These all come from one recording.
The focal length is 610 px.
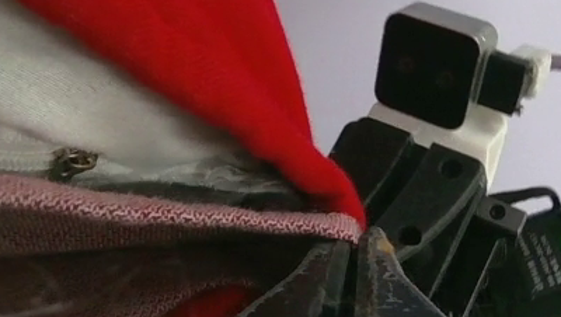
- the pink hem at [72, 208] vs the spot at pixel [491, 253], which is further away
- My answer is the spot at pixel [491, 253].
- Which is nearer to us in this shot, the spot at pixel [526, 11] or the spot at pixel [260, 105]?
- That would be the spot at pixel [260, 105].
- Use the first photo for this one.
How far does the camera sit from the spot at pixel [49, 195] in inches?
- 4.9 inches, roughly.
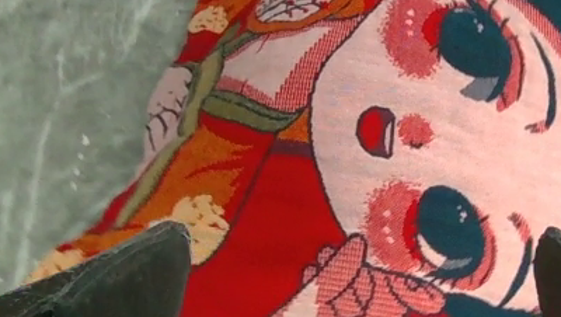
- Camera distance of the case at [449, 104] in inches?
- Its depth is about 12.1 inches.
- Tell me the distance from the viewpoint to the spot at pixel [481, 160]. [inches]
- 11.9 inches.
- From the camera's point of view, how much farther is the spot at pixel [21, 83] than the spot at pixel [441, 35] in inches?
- Approximately 3.6 inches.
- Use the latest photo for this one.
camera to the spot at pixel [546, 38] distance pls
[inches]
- It's roughly 12.8 inches from the lens.
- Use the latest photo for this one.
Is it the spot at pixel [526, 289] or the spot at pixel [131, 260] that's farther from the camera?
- The spot at pixel [526, 289] is farther.
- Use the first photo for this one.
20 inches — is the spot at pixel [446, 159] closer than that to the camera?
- Yes.
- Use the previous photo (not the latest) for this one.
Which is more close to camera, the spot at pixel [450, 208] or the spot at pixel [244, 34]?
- It looks like the spot at pixel [244, 34] is nearer.
